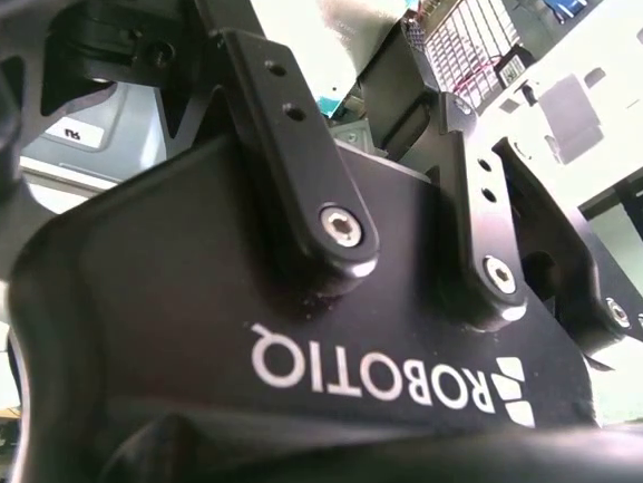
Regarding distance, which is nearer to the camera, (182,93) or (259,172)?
(259,172)

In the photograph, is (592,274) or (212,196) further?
(592,274)

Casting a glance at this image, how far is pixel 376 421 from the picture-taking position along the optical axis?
0.214 ft

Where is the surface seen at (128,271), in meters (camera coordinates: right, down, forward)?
(-0.027, 0.004, 0.062)

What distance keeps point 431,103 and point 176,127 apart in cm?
8.0

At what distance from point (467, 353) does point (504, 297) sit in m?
0.013

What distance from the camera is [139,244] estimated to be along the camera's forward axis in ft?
0.213

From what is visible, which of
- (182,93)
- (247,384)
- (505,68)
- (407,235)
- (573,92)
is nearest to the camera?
(247,384)

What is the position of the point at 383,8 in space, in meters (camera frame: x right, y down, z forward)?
(0.021, -0.077, 0.146)

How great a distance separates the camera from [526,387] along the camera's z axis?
0.273 ft

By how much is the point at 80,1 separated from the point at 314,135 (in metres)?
0.066

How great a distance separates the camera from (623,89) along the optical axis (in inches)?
14.16

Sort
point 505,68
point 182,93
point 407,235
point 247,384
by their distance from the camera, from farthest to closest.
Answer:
point 505,68
point 182,93
point 407,235
point 247,384

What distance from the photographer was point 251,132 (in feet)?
0.276

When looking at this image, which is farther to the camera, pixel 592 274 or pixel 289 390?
pixel 592 274

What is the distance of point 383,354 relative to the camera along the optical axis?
0.073m

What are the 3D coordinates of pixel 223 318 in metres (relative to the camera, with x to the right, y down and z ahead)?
(-0.014, 0.011, 0.064)

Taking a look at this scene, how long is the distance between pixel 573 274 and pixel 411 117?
0.226 ft

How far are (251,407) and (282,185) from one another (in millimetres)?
36

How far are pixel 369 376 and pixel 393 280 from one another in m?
0.021

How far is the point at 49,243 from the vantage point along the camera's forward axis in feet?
0.199

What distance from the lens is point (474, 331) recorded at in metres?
0.085

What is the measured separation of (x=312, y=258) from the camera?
6.8 cm
